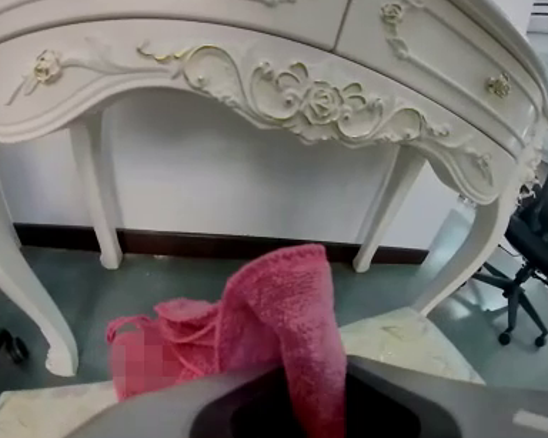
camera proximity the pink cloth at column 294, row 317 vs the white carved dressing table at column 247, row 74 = pink cloth
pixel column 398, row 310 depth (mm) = 166
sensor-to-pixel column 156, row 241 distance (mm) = 746
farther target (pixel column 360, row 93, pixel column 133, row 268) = pixel column 133, row 268
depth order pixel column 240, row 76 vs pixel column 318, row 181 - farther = pixel column 318, row 181
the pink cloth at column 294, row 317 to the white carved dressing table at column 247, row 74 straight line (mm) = 196
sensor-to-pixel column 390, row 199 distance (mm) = 686
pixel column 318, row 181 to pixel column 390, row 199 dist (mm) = 260
